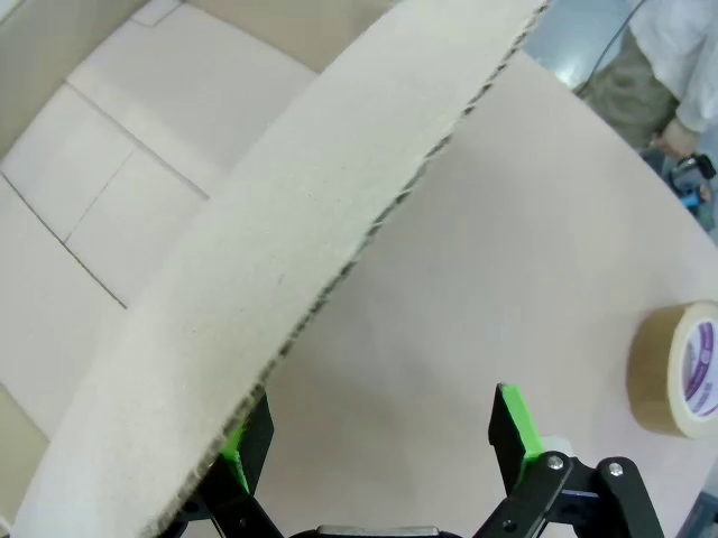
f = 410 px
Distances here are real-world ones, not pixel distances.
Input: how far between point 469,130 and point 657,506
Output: About 37.6 centimeters
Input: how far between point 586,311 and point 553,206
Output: About 8.4 centimeters
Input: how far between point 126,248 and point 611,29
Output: About 228.0 centimeters
